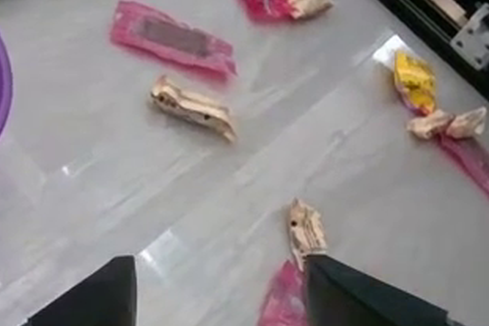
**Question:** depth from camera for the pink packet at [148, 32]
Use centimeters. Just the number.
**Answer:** 43.4

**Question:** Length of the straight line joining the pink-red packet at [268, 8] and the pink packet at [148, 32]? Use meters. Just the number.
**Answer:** 0.163

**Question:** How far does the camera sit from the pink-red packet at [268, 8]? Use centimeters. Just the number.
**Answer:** 52.9

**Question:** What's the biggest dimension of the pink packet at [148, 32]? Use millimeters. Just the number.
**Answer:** 112

